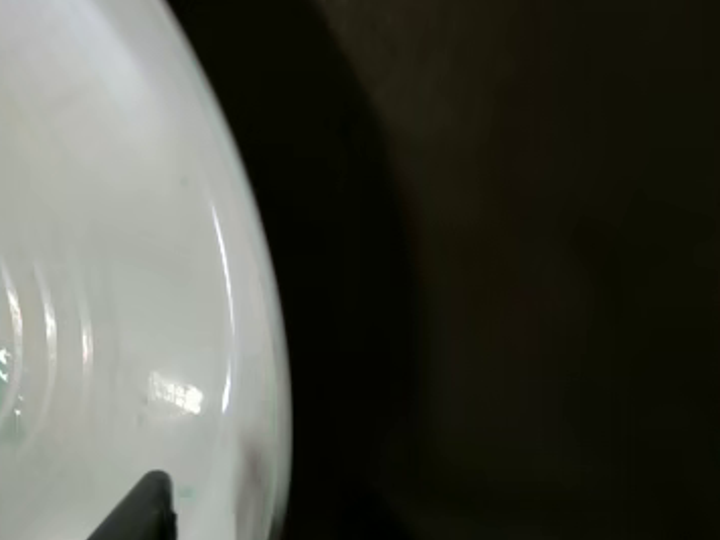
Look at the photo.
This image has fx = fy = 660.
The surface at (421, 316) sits 0.096 m from the camera.
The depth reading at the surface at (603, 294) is 0.090 m.
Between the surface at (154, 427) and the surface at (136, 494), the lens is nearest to the surface at (136, 494).
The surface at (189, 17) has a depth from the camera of 0.088 m.
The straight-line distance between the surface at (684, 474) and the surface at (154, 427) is 0.077 m.
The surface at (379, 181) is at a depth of 0.091 m.
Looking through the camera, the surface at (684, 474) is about 0.096 m away.
